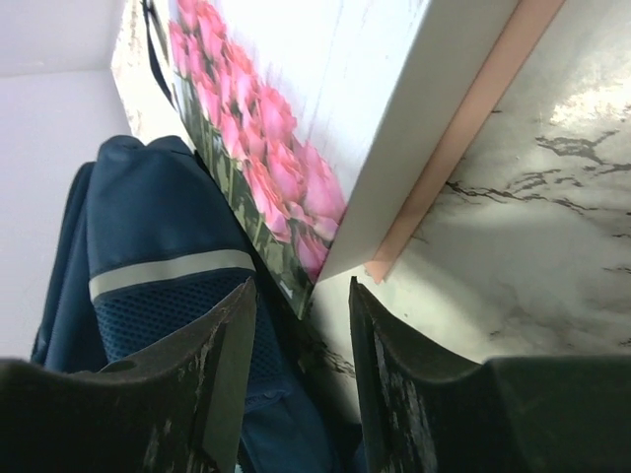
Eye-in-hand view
(1) Guess how far the point at (215, 129) is from the lens. Use cm.
Solution: 17.0
(2) What distance separates the point at (93, 207) from the camera in cm?
Solution: 21.8
(3) What distance is the point at (509, 181) from the camera at in cm?
Solution: 11.1
(4) Please determine whether the point at (411, 255) is closer to the camera than the point at (594, 190).
Solution: No.
(5) Is the point at (257, 371) or is the point at (449, 287) the farther one from the camera?
Solution: point at (257, 371)
